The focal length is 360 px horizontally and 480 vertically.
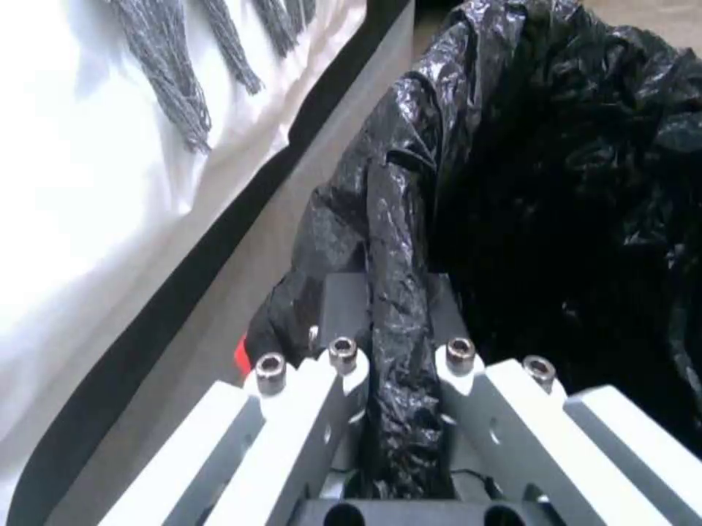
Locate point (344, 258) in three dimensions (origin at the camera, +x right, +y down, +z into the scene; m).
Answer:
(-0.003, -0.002, 0.131)

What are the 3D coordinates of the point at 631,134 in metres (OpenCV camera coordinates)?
(0.127, -0.044, 0.161)

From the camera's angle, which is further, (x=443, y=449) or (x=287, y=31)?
(x=287, y=31)

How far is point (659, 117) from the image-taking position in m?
0.16

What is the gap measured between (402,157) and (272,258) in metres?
0.44

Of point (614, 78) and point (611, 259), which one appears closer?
point (614, 78)

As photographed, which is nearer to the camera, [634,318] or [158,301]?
[634,318]

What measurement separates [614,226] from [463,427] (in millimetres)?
146

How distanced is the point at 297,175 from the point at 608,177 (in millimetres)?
444

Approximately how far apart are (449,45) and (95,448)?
14.68 inches

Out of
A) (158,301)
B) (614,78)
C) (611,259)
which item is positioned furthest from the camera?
(158,301)

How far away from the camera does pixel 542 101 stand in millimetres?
156

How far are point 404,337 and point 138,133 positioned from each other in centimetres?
24.1

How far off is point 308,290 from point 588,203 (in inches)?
5.68

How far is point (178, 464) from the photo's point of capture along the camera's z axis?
7.0cm

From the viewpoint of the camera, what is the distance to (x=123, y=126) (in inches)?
9.51

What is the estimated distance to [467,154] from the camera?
0.457 ft

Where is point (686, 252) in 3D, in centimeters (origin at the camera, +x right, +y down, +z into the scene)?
(16.0, -0.4, 17.0)

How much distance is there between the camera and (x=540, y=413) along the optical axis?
74 mm

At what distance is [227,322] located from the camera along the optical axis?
0.46 meters

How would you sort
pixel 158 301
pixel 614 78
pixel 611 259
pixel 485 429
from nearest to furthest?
pixel 485 429
pixel 614 78
pixel 611 259
pixel 158 301

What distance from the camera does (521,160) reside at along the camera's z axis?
0.17 metres

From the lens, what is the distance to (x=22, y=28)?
193mm
